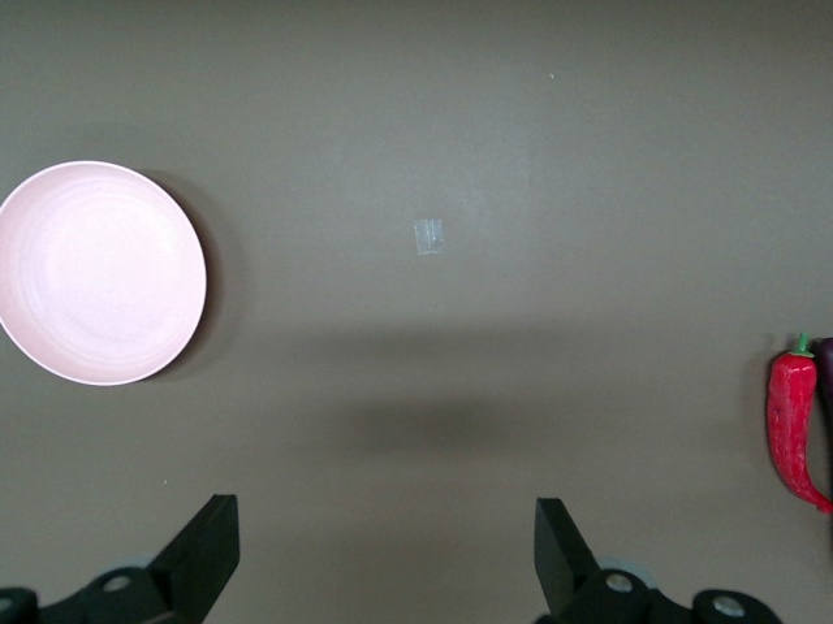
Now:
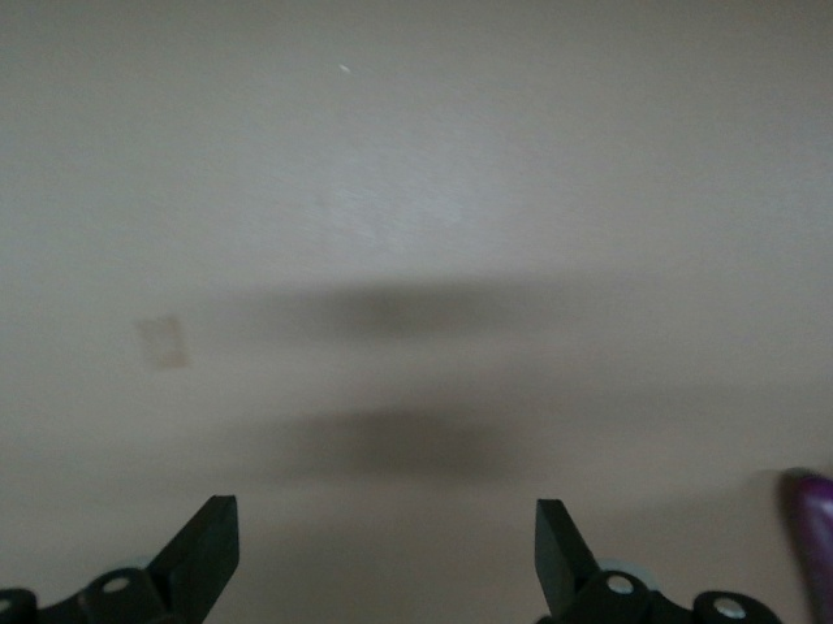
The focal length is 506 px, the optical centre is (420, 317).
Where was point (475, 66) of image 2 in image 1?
[631, 73]
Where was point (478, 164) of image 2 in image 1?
[629, 133]
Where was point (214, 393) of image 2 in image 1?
[456, 267]
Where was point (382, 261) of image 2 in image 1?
[566, 190]
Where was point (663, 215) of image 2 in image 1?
[743, 167]
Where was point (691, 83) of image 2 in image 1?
[766, 85]
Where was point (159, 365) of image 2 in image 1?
[425, 249]
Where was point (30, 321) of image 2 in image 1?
[352, 219]
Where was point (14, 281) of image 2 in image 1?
[346, 194]
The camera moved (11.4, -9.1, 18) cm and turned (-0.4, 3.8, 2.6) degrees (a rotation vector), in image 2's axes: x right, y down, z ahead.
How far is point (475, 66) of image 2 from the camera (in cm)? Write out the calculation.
Match in image 1: (631, 73)
Lens distortion: small
Without the rotation = (631, 73) rotated by (0.4, -3.8, -2.6) degrees = (582, 66)
Shift in x = 582 − 475 = 107 px
Pixels from centre = 582 − 420 = 162 px
Depth = (focal length × move right − pixels from centre × move ahead) ÷ shift = (506 × 11.4 − 162 × 18) ÷ 107 = (5768.4 − 2916) ÷ 107 = 2852.4 ÷ 107 = 26.7 cm
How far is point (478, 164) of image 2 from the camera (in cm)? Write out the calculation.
Match in image 1: (629, 133)
Lens distortion: small
Without the rotation = (629, 133) rotated by (0.4, -3.8, -2.6) degrees = (583, 125)
Shift in x = 583 − 478 = 105 px
Pixels from centre = 583 − 420 = 163 px
Depth = (focal length × move right − pixels from centre × move ahead) ÷ shift = (506 × 11.4 − 163 × 18) ÷ 105 = (5768.4 − 2934) ÷ 105 = 2834.4 ÷ 105 = 27.0 cm
